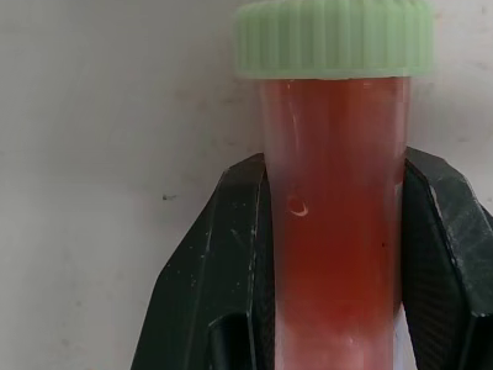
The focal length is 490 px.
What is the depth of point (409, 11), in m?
0.075
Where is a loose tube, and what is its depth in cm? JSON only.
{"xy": [333, 197], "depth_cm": 7.8}
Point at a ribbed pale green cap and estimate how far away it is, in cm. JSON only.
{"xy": [333, 36], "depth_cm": 7.2}
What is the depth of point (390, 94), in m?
0.078
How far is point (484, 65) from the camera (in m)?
0.101
